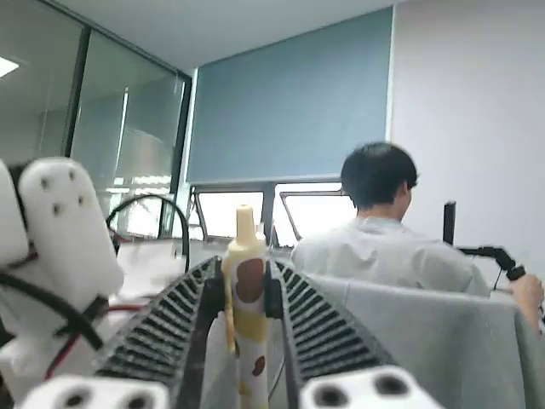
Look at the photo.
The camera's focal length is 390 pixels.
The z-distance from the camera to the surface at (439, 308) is 0.50 m.
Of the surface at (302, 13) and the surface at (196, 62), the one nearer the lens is the surface at (302, 13).
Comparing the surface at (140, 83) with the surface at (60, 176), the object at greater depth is the surface at (140, 83).
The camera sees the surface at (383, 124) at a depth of 1.81 m.
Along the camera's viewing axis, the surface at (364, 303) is 0.53 m out.
